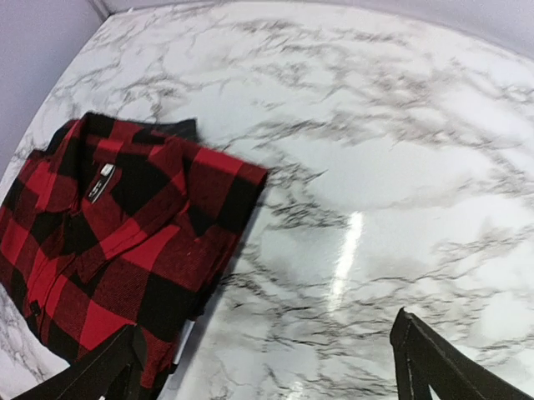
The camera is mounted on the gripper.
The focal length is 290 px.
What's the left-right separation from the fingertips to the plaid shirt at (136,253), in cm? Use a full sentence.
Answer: Measured left/right from the fingertips, the plaid shirt at (136,253) sits 8.5 cm to the left.
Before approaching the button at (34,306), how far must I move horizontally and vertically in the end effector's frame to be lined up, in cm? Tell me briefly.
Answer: You'd move 18.9 cm to the left and 7.1 cm down.
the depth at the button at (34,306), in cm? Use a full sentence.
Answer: Looking through the camera, the button at (34,306) is about 17.6 cm away.
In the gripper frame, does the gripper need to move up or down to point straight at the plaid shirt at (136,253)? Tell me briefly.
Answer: You'd move down.
